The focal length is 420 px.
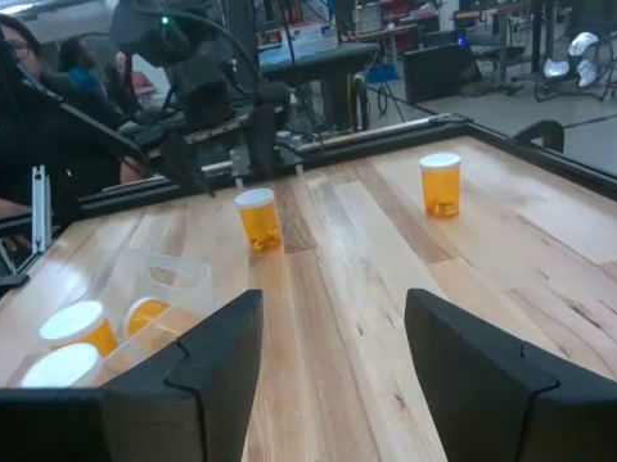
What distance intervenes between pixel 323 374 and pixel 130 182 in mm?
628

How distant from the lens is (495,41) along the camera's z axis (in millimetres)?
4006

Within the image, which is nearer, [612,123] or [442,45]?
[612,123]

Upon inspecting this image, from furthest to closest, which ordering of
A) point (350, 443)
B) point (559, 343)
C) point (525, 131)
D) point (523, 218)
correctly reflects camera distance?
point (525, 131) > point (523, 218) > point (559, 343) > point (350, 443)

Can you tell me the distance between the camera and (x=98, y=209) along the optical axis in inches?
28.98

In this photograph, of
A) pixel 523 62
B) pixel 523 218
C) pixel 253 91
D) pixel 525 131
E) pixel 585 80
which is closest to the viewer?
pixel 523 218

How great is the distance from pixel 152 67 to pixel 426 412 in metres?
0.435

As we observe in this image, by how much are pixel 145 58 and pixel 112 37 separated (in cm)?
3.8

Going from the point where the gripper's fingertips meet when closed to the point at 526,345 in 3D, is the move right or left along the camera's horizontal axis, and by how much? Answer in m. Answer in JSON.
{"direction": "right", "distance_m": 0.031}

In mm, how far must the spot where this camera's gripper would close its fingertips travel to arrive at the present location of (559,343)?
259

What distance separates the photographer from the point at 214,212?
0.648 m

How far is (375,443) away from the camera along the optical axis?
252 millimetres

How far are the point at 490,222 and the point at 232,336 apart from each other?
1.459 ft

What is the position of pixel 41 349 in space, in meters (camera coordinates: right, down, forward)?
(-0.262, 0.117, 0.399)

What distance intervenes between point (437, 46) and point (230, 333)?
4418 mm

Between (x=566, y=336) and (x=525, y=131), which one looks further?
(x=525, y=131)

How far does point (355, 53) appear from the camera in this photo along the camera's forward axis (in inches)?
47.18

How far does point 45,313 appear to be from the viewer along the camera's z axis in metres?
0.459

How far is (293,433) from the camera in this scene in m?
0.268

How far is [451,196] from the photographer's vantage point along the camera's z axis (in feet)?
1.587

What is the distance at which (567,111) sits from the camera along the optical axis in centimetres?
344.8

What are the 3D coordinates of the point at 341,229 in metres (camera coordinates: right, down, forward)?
(0.040, -0.002, 0.517)

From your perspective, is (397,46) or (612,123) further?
(397,46)

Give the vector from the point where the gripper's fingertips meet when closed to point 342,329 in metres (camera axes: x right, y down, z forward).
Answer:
(0.021, 0.063, 0.241)

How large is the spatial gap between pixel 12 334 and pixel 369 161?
564mm

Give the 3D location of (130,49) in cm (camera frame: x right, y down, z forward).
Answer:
(-19.0, -19.4, 43.9)

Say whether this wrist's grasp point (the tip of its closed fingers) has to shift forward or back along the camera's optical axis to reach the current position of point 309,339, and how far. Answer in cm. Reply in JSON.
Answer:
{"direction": "forward", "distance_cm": 23.6}
